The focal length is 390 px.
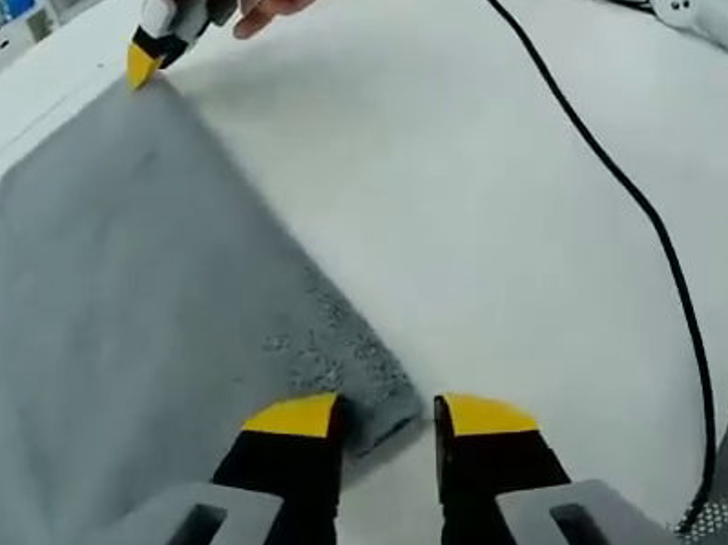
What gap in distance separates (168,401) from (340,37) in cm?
28.2

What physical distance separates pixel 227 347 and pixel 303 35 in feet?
0.867

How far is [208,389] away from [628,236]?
0.632 ft

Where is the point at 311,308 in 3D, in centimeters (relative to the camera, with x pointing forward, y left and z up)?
(14.9, 2.1, -1.4)

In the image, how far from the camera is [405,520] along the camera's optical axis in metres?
0.108

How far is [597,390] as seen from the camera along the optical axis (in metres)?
0.120

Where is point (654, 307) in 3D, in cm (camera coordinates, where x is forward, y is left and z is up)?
(13.2, -12.2, -1.9)

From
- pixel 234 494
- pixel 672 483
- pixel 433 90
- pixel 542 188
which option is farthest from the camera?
pixel 433 90

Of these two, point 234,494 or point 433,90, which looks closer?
point 234,494

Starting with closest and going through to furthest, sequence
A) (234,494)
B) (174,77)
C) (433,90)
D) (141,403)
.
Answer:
1. (234,494)
2. (141,403)
3. (433,90)
4. (174,77)

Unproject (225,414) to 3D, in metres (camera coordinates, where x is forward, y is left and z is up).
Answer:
(0.130, 0.051, -0.053)

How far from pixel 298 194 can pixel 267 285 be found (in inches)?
2.02

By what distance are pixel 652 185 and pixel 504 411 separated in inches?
6.25

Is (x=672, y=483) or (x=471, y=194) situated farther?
(x=471, y=194)

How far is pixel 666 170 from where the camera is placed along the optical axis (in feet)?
0.551

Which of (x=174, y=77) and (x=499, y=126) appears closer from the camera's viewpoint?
(x=499, y=126)

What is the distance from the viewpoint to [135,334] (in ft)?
0.492

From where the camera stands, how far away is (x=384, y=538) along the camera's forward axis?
105 millimetres

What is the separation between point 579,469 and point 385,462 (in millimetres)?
67

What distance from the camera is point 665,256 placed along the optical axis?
142 millimetres

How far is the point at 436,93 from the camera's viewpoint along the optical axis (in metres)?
0.217

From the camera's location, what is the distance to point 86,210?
19.5 centimetres

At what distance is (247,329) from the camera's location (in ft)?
0.481
